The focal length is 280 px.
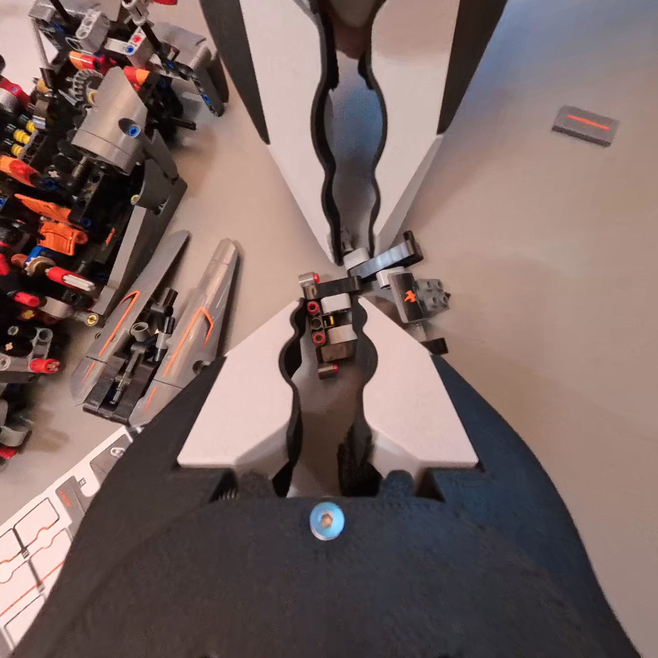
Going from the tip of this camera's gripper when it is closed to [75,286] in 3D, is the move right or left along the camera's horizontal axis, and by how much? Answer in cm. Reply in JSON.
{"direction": "left", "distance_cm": 13.0}

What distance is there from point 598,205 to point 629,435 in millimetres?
122

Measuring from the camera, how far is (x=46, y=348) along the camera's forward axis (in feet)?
0.488

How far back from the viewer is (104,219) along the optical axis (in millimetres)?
160

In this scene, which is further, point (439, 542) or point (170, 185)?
point (170, 185)

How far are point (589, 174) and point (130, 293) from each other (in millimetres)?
270

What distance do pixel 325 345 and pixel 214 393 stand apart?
68 millimetres

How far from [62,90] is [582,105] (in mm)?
306

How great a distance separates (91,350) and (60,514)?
3.44 inches

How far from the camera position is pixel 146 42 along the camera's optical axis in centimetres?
16.2

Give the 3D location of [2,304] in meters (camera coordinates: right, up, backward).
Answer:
(-0.155, 0.012, -0.131)

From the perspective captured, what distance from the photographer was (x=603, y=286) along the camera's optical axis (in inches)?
5.74

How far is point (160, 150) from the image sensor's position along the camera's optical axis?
15.2 centimetres

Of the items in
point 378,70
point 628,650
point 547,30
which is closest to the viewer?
point 628,650

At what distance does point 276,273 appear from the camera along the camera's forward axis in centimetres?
16.2

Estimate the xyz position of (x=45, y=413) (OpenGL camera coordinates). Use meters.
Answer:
(-0.159, -0.048, -0.155)

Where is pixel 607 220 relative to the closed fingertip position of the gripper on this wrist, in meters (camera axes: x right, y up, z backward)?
(0.153, 0.044, 0.000)

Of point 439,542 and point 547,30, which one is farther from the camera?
point 547,30

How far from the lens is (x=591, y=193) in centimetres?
15.5

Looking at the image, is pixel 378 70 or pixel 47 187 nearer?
pixel 378 70

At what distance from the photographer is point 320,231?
0.453ft

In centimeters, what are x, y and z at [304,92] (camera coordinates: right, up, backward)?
(-0.9, 8.5, -9.9)

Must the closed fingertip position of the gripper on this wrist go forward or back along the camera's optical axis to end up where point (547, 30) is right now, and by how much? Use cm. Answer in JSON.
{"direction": "forward", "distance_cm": 2.6}

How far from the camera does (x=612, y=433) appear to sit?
132 millimetres

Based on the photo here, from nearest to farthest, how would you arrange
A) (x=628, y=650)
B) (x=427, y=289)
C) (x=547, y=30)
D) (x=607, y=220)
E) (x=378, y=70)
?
(x=628, y=650) < (x=378, y=70) < (x=427, y=289) < (x=607, y=220) < (x=547, y=30)

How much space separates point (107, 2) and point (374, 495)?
394 millimetres

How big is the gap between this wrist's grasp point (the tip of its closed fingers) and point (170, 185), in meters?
0.120
